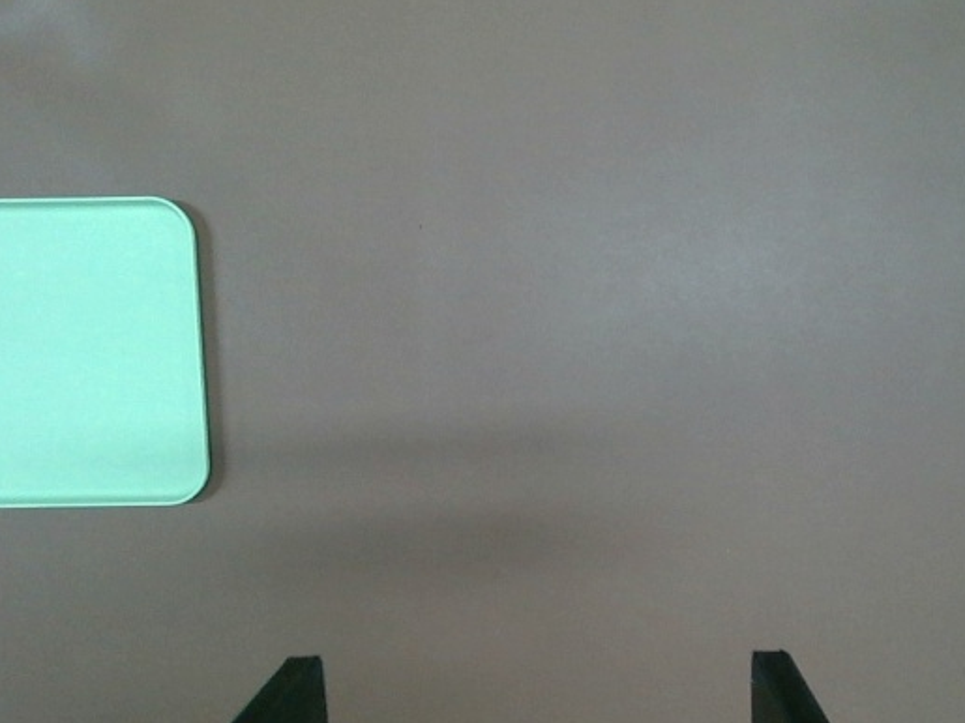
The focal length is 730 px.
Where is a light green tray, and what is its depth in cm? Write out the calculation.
Position in the image: (92, 341)
Endpoints: (91, 200), (96, 505)
Apparent size = sqrt((96 - 91)^2 + (505 - 200)^2) = 305 px
Real size ≈ 26.6 cm
Depth = focal length * real size / apparent size = 730 * 26.6 / 305 = 63.7 cm
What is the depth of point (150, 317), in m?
0.623
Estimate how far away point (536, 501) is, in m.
0.642
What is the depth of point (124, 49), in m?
0.606
